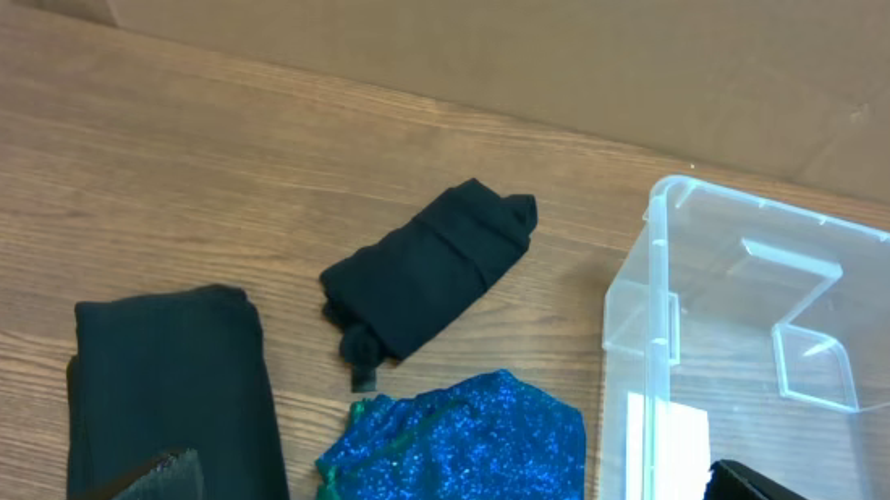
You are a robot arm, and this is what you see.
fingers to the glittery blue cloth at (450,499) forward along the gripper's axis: 16.3 cm.
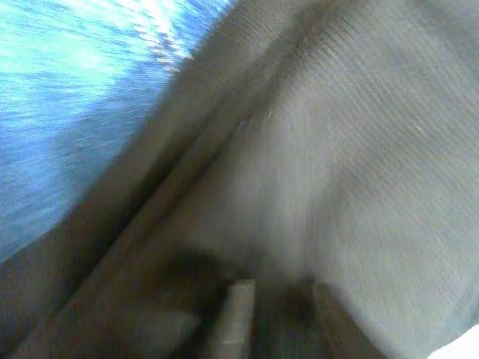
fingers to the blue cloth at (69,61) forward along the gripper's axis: 3.8 cm.
